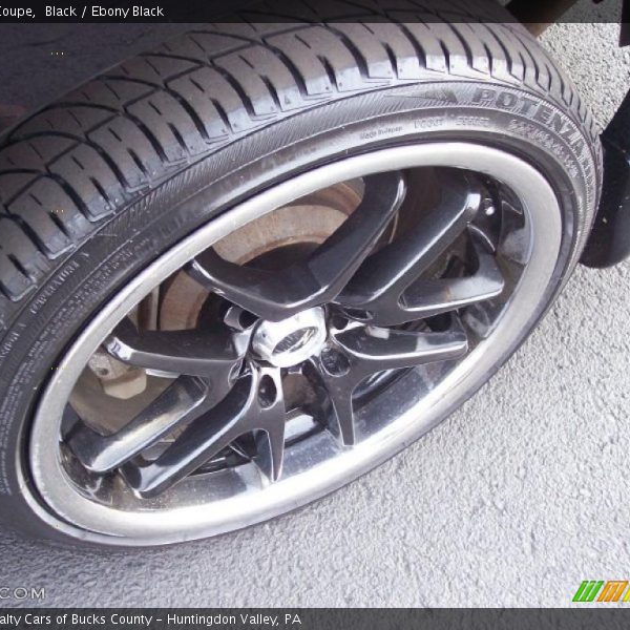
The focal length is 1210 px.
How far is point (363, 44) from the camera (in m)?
0.85
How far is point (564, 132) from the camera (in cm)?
95.3
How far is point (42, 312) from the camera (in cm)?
84.9
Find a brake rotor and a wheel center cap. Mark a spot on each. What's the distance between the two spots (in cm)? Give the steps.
Brake rotor: at (261, 243), depth ≈ 101.8 cm
Wheel center cap: at (291, 338), depth ≈ 101.2 cm
Offset in the image plane ≈ 8.4 cm
Depth offset = 101.8 - 101.2 = 0.6 cm
Total distance = sqrt(offset in the image plane^2 + depth offset^2) = sqrt(8.4^2 + 0.6^2) = 8.4 cm
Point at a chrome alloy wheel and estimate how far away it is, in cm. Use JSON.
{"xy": [296, 349], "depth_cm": 102.6}
